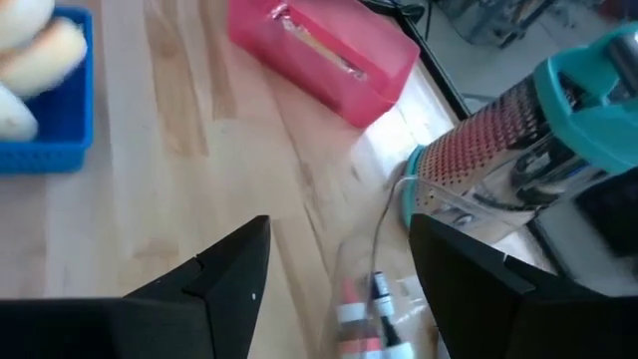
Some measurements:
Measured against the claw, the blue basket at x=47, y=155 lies left.
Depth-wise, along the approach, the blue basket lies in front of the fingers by 13.4 cm.
